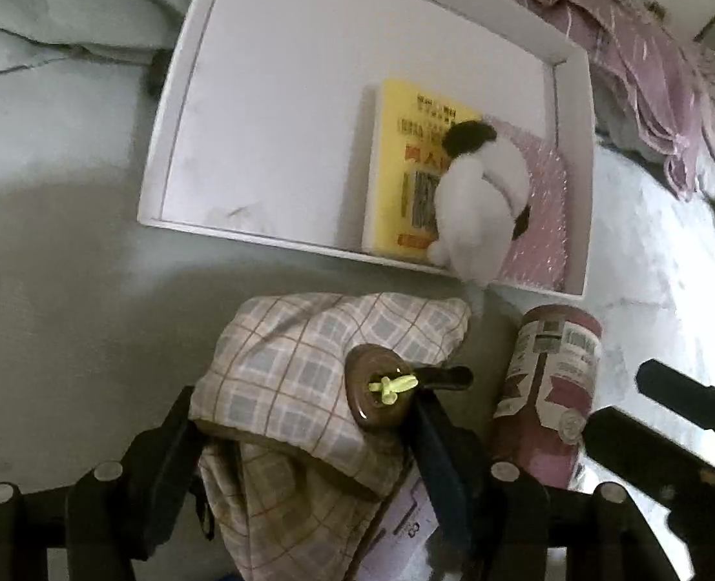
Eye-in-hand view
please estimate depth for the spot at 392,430 Approximately 10.6 centimetres
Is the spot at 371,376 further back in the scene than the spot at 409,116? Nope
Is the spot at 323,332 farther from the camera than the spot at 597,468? Nope
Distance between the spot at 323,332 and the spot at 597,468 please Approximately 25.3 centimetres
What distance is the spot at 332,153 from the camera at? Approximately 20.6 centimetres
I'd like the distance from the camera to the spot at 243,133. Approximately 18.9 centimetres
